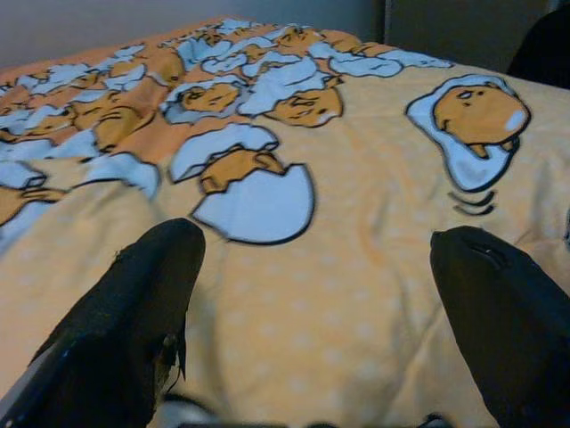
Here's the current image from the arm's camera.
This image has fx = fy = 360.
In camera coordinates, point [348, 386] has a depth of 253 millimeters.
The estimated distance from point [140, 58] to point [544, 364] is 1062 millimeters.
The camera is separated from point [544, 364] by 62 millimeters.
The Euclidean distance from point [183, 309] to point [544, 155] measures 418 millimeters.
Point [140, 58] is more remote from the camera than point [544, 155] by 554 millimeters.
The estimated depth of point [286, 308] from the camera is 286 millimeters.
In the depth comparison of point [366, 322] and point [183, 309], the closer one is point [183, 309].
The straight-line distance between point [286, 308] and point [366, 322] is 62 millimeters.
